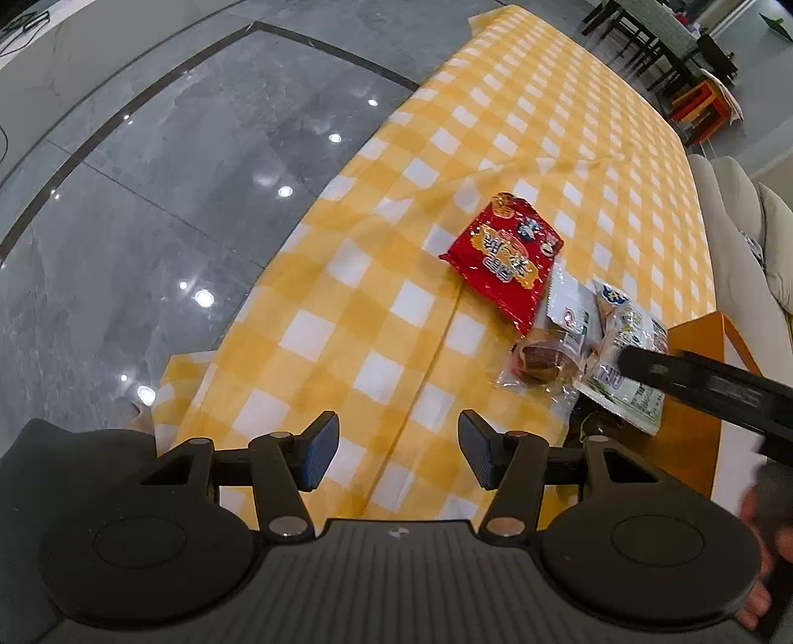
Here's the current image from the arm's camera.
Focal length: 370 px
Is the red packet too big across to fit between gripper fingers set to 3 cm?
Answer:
yes
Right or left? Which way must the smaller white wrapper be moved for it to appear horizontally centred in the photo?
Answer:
left
